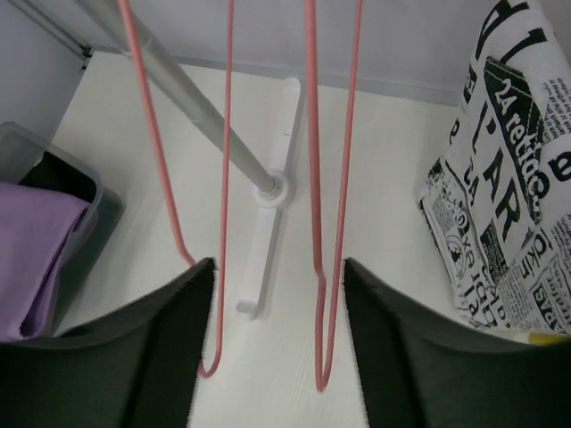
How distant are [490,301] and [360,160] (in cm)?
26.1

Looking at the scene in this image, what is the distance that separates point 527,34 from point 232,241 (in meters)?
0.420

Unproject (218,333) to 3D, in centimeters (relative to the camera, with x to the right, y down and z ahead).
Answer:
(-9.6, 16.8, 50.0)

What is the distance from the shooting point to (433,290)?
43.5 cm

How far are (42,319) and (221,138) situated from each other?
391 mm

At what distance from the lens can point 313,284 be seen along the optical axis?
1.576 ft

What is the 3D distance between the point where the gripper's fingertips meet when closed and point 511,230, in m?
0.187

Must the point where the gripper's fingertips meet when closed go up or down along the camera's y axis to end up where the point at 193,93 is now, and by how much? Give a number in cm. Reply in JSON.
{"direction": "up", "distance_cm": 11.3}

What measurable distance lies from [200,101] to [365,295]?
0.216 m

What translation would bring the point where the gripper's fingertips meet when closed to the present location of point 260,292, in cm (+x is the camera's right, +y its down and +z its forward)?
(-3.1, 8.4, 33.1)

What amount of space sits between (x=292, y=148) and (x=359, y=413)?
36.9 centimetres

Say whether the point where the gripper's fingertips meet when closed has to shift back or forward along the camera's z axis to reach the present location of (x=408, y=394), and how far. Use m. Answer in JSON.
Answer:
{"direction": "back", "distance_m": 0.072}

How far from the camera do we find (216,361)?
1.603 ft

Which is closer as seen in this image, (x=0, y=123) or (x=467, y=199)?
(x=467, y=199)

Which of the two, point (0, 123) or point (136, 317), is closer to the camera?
point (136, 317)

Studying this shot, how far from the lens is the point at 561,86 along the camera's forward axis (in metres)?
0.197

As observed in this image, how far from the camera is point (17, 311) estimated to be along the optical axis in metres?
0.483

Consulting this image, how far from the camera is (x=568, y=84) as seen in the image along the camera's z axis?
197 millimetres

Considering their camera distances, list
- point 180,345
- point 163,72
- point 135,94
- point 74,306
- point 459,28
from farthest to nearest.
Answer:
point 135,94 → point 74,306 → point 459,28 → point 163,72 → point 180,345

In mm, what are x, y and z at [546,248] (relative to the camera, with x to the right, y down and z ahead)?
(149, 18, 197)

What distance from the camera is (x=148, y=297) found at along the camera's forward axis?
102mm

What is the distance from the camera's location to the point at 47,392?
0.167 ft

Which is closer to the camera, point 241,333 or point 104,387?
point 104,387

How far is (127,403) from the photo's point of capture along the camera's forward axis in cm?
6.9

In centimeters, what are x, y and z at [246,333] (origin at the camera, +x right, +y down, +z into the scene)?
(-5.4, 16.4, 49.2)

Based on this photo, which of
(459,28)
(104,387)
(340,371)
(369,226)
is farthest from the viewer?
(369,226)

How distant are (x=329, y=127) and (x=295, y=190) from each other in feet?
0.363
